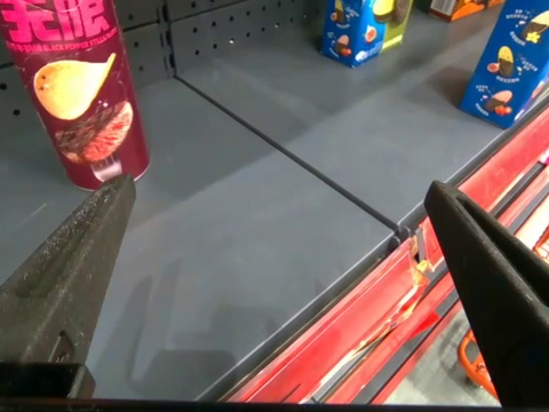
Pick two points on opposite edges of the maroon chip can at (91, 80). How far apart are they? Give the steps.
Physical size ~ 5.4 cm
Edges: (31, 98), (128, 70)
Size in pixels = sqrt((128 - 31)**2 + (98 - 70)**2) = 101 px
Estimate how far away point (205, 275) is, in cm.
19.9
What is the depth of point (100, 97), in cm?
20.3
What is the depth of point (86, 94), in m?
0.199
